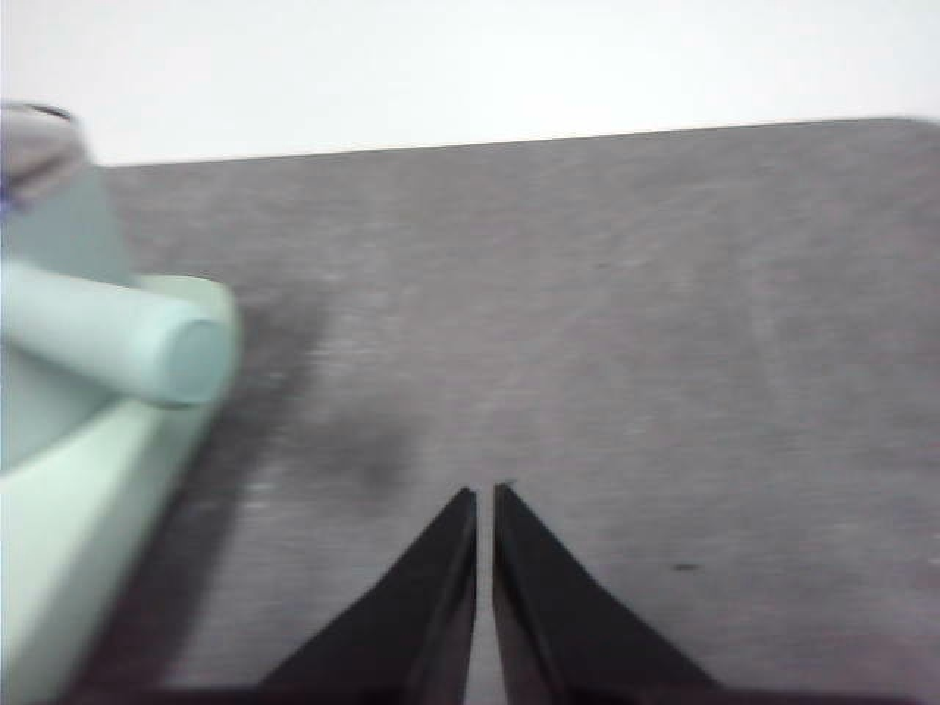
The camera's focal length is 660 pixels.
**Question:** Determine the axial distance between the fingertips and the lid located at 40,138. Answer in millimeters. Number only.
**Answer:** 151

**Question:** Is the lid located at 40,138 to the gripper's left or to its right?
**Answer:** left

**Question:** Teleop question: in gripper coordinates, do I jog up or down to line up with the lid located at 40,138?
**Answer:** up

